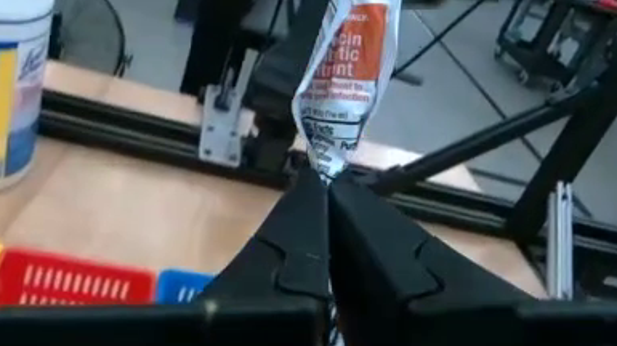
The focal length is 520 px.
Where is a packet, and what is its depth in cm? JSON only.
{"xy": [343, 84], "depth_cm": 10.2}
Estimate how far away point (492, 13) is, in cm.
550.2
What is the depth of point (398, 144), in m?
2.756
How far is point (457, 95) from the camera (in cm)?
369.1
